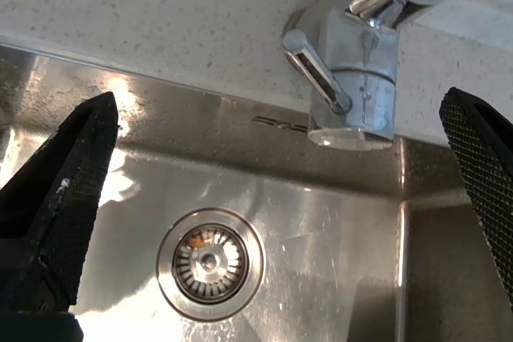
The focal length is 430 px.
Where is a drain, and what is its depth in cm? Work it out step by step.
Location: (209, 252)
Edges: (209, 209), (209, 320)
Size in the image = 320 − 209 = 111 px
Physical size ≈ 11.7 cm
Distance = focal length × physical size ÷ size in the image = 430 × 11.7 ÷ 111 = 45.3 cm
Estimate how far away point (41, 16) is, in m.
0.260
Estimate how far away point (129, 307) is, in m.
0.431
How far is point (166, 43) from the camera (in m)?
0.280
